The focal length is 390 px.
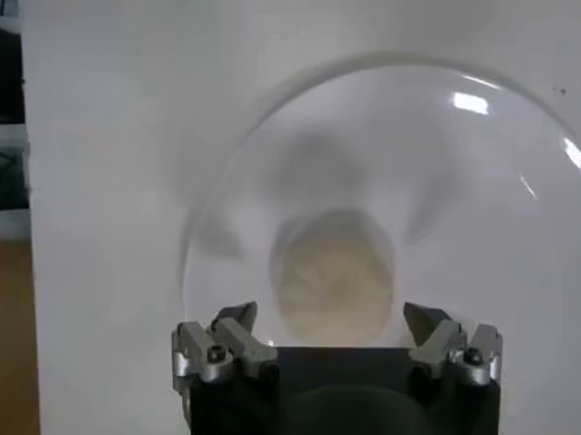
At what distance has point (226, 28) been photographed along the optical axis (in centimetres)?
28.6

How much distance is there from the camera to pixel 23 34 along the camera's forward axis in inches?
11.26

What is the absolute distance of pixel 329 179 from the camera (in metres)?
0.28

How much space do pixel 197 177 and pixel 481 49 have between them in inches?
9.26

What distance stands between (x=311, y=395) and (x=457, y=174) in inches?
8.17

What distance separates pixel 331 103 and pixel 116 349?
0.23 m

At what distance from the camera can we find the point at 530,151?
27.1cm

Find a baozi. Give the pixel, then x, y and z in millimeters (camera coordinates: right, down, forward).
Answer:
(330, 283), at (29, 47, 277)

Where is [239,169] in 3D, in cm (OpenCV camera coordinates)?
(-3.4, -3.3, 26.8)

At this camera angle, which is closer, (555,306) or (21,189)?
(555,306)

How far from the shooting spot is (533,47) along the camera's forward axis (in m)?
0.29

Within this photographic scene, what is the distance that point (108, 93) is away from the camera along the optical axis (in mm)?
284

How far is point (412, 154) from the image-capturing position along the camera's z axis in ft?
0.91

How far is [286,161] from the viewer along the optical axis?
27.1cm

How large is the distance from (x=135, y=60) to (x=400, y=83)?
0.19m

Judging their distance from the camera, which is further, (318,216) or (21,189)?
(21,189)

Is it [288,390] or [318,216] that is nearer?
[288,390]

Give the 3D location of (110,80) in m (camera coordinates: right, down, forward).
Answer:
(-0.128, -0.098, 0.284)
